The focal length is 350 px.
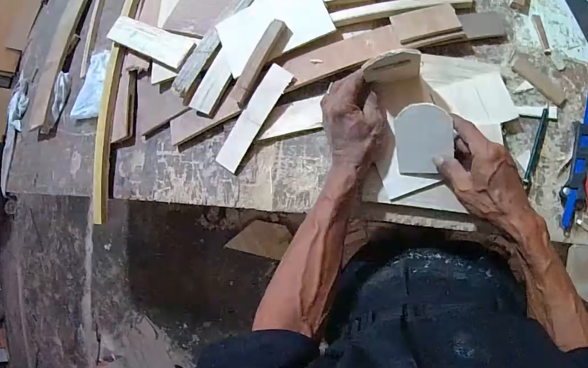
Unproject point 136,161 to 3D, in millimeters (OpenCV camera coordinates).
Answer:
(-291, -49, 588)

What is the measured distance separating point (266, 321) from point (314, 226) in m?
0.115

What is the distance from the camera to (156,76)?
548mm

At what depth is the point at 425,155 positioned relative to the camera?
41.0cm

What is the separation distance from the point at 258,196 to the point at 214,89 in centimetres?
18.0

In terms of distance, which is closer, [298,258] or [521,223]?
[521,223]

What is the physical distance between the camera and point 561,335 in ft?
0.800

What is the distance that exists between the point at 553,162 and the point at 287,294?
392mm

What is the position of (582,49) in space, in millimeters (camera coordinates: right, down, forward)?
(427, -244, 374)

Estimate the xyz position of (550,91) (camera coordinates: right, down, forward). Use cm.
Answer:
(35.1, -15.2, 38.4)

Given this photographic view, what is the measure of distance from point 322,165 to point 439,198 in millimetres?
163

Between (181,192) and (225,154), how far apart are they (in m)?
0.105

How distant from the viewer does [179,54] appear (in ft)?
1.715

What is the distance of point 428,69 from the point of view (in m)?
0.426

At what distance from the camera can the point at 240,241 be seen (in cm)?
146.7

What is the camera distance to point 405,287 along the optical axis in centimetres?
36.9

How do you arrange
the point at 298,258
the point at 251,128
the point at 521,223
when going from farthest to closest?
1. the point at 251,128
2. the point at 298,258
3. the point at 521,223

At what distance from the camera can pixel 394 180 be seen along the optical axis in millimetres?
419

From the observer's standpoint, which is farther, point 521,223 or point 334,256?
point 334,256

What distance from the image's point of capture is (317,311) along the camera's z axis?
1.130 feet

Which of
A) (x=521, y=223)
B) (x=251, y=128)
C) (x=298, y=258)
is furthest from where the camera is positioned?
(x=251, y=128)

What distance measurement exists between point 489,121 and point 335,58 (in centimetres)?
22.4
